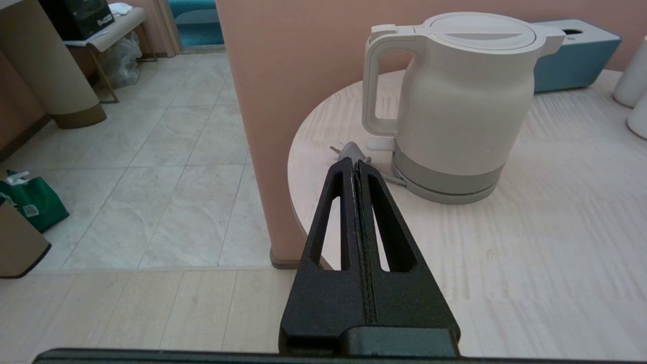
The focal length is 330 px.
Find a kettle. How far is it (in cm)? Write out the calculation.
Pixel: (455, 101)
Endpoints: (362, 86), (523, 120)
Span in pixels = √((523 - 362)² + (120 - 86)²) = 165 px
Real span ≈ 17.8 cm
Distance = focal length · real span / span in pixels = 330 · 17.8 / 165 = 35.6 cm
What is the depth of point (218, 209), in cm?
143.4
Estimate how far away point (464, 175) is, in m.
0.378
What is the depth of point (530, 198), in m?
0.415
